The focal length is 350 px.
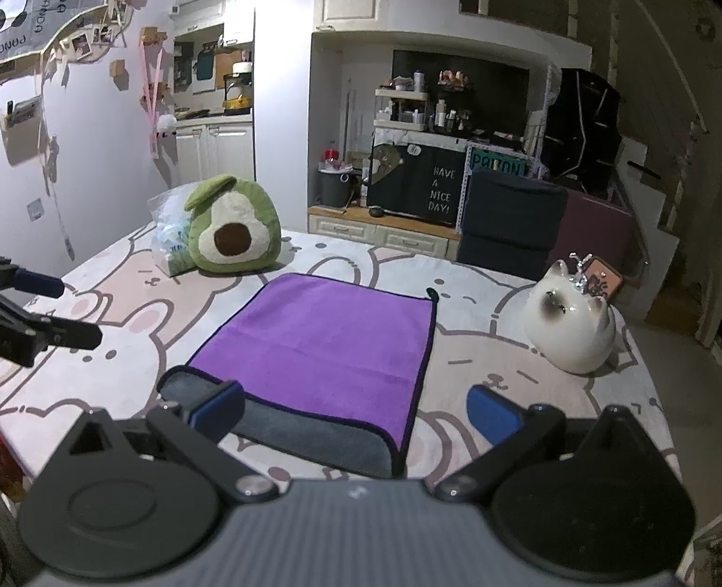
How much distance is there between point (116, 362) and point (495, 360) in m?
0.551

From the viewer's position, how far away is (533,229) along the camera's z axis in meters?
1.178

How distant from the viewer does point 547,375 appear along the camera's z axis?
438 mm

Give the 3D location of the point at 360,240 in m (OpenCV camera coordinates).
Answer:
(-0.006, -0.373, 2.395)

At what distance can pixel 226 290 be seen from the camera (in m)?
0.574

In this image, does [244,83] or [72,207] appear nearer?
[72,207]

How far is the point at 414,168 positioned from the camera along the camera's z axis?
6.924 ft

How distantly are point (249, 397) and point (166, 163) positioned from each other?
1205mm

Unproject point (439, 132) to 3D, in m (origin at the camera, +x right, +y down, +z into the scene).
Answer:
(0.492, -1.016, 1.963)

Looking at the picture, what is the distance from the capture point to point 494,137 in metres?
2.035

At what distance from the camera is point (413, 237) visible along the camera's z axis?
7.408ft

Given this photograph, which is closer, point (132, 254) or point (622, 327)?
point (622, 327)

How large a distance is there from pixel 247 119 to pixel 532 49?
6.340 feet

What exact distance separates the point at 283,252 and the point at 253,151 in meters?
1.960

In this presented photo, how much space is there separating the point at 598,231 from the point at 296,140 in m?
1.973

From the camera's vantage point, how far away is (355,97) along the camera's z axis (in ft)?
7.564

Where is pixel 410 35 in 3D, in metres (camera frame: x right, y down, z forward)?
(0.298, -1.556, 1.636)

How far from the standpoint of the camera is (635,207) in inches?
62.90

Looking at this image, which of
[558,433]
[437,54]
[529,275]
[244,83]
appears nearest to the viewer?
[558,433]

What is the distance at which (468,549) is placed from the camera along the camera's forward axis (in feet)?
0.127

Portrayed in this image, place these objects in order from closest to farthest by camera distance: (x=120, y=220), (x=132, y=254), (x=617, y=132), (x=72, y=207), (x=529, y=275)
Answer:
(x=132, y=254) < (x=72, y=207) < (x=120, y=220) < (x=529, y=275) < (x=617, y=132)

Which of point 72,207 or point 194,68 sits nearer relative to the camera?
point 72,207

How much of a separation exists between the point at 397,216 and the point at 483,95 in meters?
1.079
